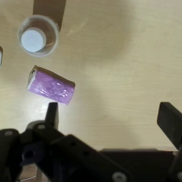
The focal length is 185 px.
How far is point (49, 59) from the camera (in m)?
0.47
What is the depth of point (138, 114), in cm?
54.0
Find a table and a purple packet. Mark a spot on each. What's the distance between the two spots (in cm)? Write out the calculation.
Table: at (127, 83), depth ~ 50.2 cm
Purple packet: at (52, 87), depth ~ 47.2 cm
Offset across the image ~ 19.9 cm
Depth offset = 50.2 - 47.2 = 3.0 cm
Total distance = sqrt(offset across the image**2 + depth offset**2) = sqrt(19.9**2 + 3.0**2) = 20.1 cm
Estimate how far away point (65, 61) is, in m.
0.47
